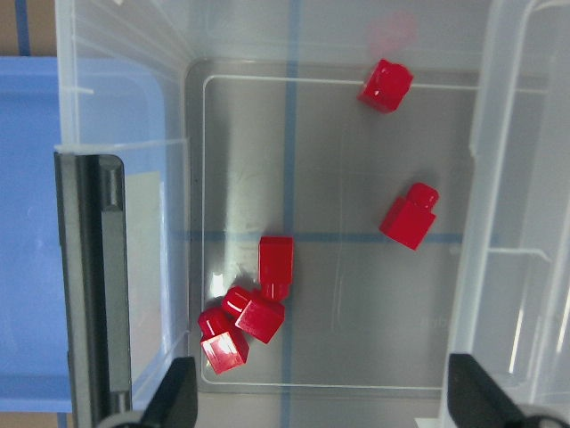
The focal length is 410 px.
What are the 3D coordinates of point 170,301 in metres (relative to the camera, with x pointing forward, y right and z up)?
(0.358, -0.103, -0.077)

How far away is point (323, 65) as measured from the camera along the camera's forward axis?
1.192 ft

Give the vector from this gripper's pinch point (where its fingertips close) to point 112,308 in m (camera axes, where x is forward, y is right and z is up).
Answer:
(0.072, -0.111, 0.005)

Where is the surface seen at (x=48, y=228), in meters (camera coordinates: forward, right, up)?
(0.390, -0.228, -0.015)

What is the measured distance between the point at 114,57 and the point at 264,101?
150 mm

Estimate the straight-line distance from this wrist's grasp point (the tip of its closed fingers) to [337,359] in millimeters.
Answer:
275

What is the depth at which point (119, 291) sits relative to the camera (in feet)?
0.76

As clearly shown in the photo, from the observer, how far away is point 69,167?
0.688ft

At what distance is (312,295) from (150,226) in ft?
0.58

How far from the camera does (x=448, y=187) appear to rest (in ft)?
1.27

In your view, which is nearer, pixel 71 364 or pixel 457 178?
pixel 71 364

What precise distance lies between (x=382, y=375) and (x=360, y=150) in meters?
0.23

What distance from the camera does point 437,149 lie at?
1.245 feet

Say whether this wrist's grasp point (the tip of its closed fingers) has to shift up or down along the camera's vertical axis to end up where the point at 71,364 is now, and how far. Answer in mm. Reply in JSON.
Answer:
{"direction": "down", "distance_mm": 26}

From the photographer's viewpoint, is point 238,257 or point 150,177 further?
point 238,257

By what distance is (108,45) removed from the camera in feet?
0.76

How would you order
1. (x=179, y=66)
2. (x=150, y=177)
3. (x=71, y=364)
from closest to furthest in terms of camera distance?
(x=71, y=364) → (x=150, y=177) → (x=179, y=66)

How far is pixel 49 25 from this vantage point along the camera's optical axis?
355 millimetres

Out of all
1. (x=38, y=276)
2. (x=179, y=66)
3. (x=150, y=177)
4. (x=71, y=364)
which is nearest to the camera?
(x=71, y=364)

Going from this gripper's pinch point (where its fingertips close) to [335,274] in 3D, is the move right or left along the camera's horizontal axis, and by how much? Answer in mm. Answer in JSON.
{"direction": "right", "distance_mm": 33}

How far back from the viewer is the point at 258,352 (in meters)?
0.41

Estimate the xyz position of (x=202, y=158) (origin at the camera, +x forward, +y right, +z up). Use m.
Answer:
(0.378, -0.079, 0.050)

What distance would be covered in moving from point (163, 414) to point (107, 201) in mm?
143

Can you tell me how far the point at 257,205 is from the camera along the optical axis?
15.26 inches

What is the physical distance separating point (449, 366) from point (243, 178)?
10.71 inches

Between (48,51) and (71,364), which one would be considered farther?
(48,51)

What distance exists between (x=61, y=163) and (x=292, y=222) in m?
0.22
